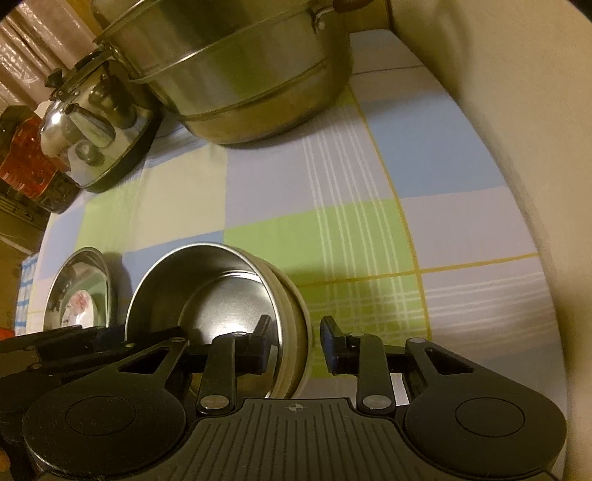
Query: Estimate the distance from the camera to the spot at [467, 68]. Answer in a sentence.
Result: The camera sees the spot at [467, 68] at a depth of 20.9 cm.
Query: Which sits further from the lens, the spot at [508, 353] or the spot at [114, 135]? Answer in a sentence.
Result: Of the spot at [114, 135] and the spot at [508, 353], the one farther from the camera is the spot at [114, 135].
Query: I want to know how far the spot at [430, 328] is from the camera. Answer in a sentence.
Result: The image puts the spot at [430, 328] at a depth of 18.8 cm.
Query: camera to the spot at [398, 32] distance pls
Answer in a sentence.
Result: The camera depth at the spot at [398, 32] is 34.4 cm.
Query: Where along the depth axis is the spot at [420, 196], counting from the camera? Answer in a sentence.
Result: From where the picture was taken, the spot at [420, 196] is about 23.0 cm away.
